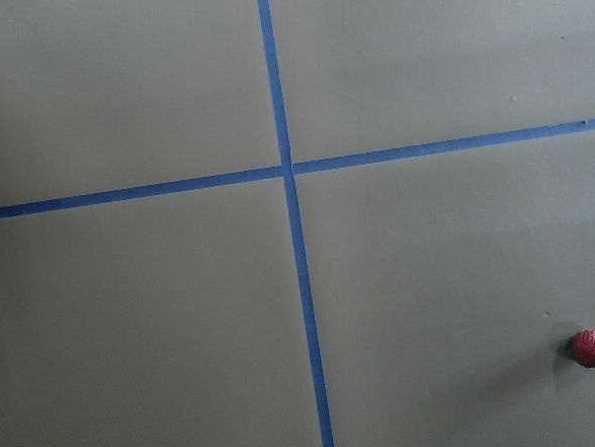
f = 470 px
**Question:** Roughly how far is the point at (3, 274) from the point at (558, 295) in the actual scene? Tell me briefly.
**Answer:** Approximately 48.9 centimeters.

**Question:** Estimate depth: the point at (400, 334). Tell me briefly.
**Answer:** 41.1 centimeters or so.

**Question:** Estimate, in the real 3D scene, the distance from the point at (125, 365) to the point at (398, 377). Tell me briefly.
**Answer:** Around 23.9 centimeters, point to point.

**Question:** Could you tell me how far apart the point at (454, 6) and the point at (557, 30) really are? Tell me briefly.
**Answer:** Close to 9.4 centimeters.

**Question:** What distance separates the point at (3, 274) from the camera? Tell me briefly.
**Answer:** 41.9 centimeters.

